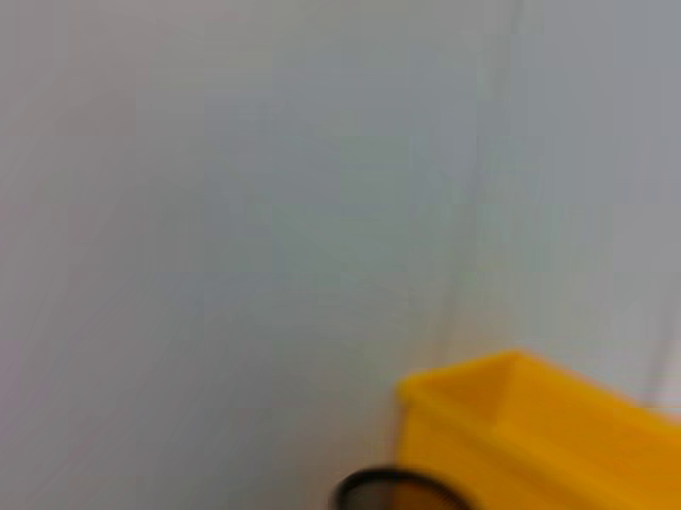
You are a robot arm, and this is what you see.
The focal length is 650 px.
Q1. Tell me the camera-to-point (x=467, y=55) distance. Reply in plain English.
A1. 406 millimeters from the camera.

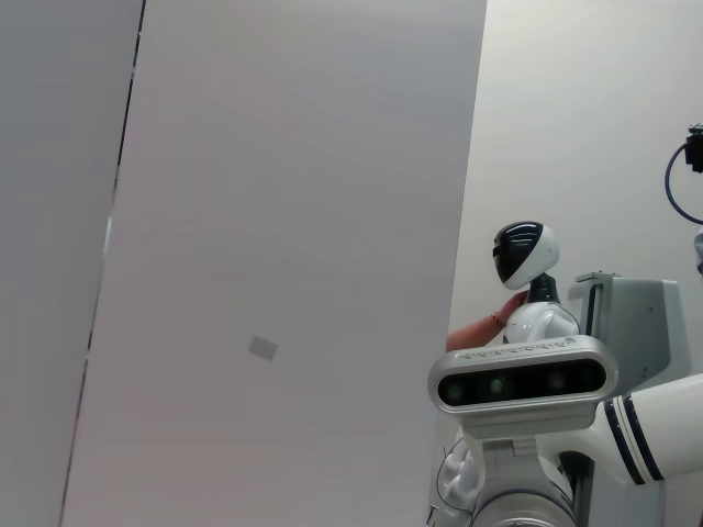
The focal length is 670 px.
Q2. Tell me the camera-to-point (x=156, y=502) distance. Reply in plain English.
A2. 750 millimeters from the camera.

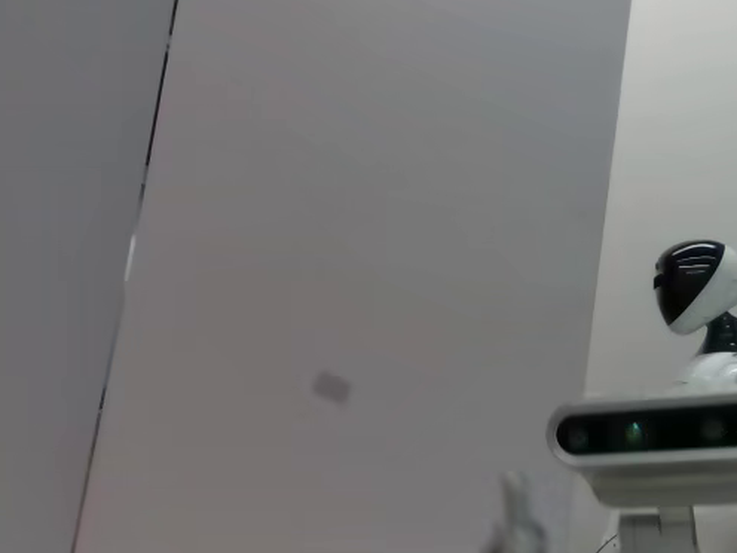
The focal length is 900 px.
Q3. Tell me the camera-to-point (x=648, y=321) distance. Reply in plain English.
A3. 2610 millimeters from the camera.

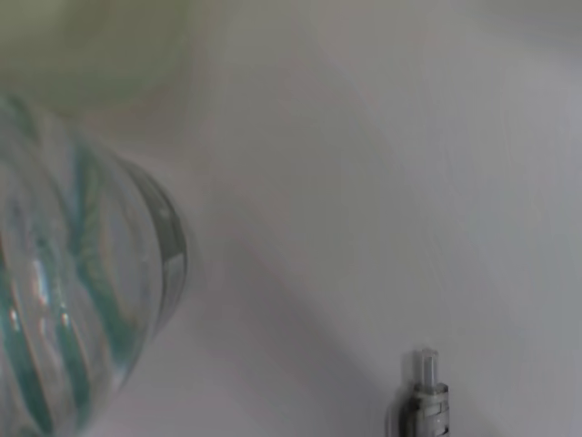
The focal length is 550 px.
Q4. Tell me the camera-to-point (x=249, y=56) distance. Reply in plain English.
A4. 208 millimeters from the camera.

